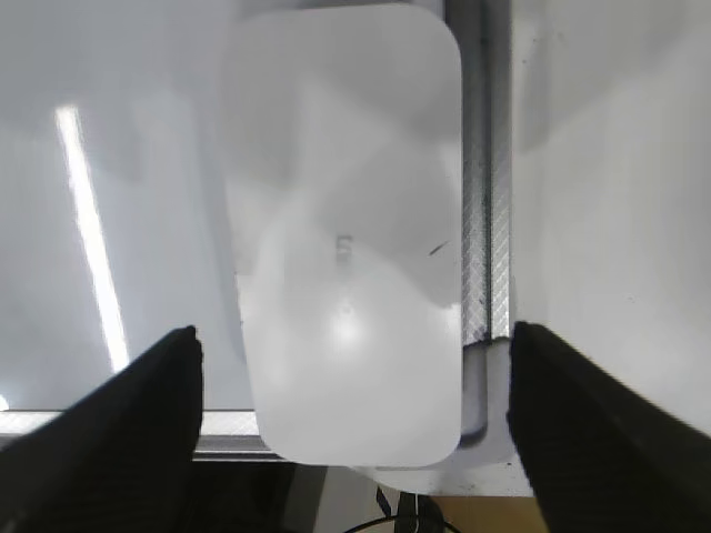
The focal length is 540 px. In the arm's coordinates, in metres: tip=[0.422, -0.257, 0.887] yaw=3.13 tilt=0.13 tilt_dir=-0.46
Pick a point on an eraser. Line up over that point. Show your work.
Eraser: at (347, 233)
Where the gripper would land: (364, 297)
Error right in the picture ≈ -0.004 m
Error up in the picture ≈ 0.018 m
Picture right, in the arm's axes = (cos(yaw), sin(yaw)) = (cos(3.13), sin(3.13)) = (-1.000, 0.012)
Picture up, in the arm's axes = (-sin(yaw), cos(yaw)) = (-0.012, -1.000)
Move = error right × picture right + error up × picture up = -0.004 × (-1.000, 0.012) + 0.018 × (-0.012, -1.000) = (0.004, -0.018) m
Goal = tip + move = (0.422, -0.257) + (0.004, -0.018) = (0.426, -0.275) m
Distance to move = √(0.004² + (-0.018)²) = 0.018 m
Lined up already (within 0.02 m)? 0.018 < 0.02, so yes
